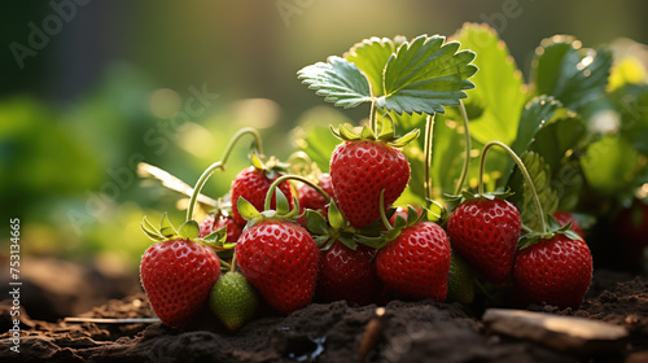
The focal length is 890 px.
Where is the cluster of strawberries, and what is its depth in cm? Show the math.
Position in the image: (354, 243)
Edge pixels: (144, 254), (583, 243)
Span in pixels = √((583 - 144)² + (254 - 243)²) = 439 px
True span ≈ 17.2 cm
Distance from the camera = focal length · true span / span in pixels = 890 · 17.2 / 439 = 34.9 cm
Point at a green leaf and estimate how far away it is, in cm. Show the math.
Position in the image: (493, 86)
Edge pixels: (482, 25), (502, 141)
Span in pixels = √((502 - 482)² + (141 - 25)²) = 118 px
True span ≈ 5.7 cm
Distance from the camera = focal length · true span / span in pixels = 890 · 5.7 / 118 = 43.0 cm
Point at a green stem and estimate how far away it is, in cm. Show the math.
Position in the image: (220, 165)
Edge pixels: (187, 219), (253, 128)
Span in pixels = √((253 - 187)² + (219 - 128)²) = 112 px
True span ≈ 4.6 cm
Distance from the camera = focal length · true span / span in pixels = 890 · 4.6 / 112 = 36.6 cm
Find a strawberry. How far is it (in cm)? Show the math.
Position in the image: (277, 254)
Edge pixels: (268, 189), (296, 309)
Span in pixels = √((296 - 268)² + (309 - 189)²) = 123 px
True span ≈ 4.7 cm
Distance from the camera = focal length · true span / span in pixels = 890 · 4.7 / 123 = 34.0 cm
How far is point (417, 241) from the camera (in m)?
0.340
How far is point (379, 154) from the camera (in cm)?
34.1
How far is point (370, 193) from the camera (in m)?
0.342
